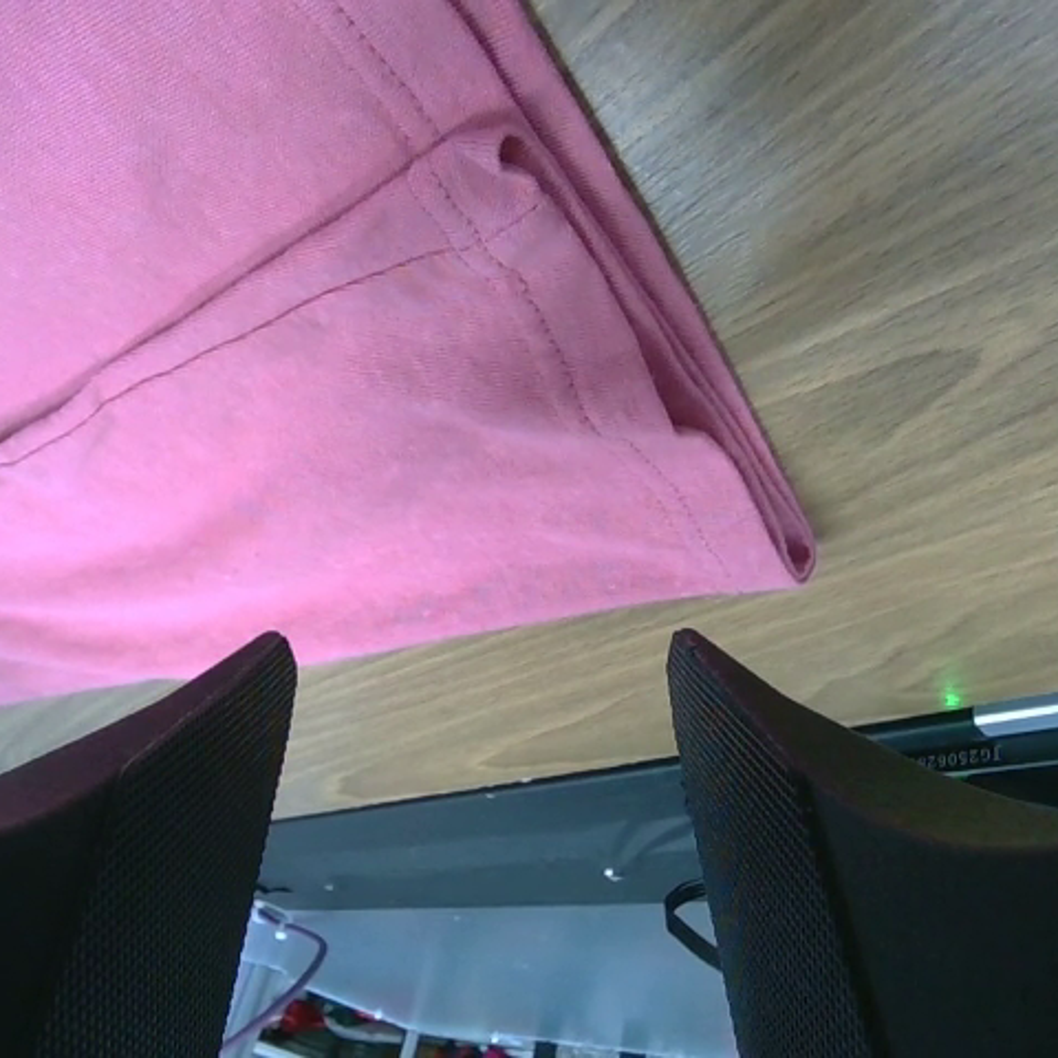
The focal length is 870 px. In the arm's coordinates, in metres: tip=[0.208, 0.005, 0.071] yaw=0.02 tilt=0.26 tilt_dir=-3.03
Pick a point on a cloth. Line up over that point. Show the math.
Cloth: at (228, 320)
Spot straight below the gripper: (548, 423)
Gap right in the picture ≈ -0.070 m
Gap up in the picture ≈ 0.013 m
Picture right, in the arm's axes = (cos(yaw), sin(yaw)) = (cos(0.02), sin(0.02)) = (1.000, 0.020)
Picture up, in the arm's axes = (-sin(yaw), cos(yaw)) = (-0.020, 1.000)
Move = gap right * picture right + gap up * picture up = -0.070 * (1.000, 0.020) + 0.013 * (-0.020, 1.000) = (-0.070, 0.012) m
Goal = tip + move = (0.208, 0.005) + (-0.070, 0.012) = (0.138, 0.017) m
Distance to move = sqrt((-0.070)^2 + 0.012^2) = 0.071 m
Lined up before moving (within 0.02 m)? 0.071 >= 0.02, so no
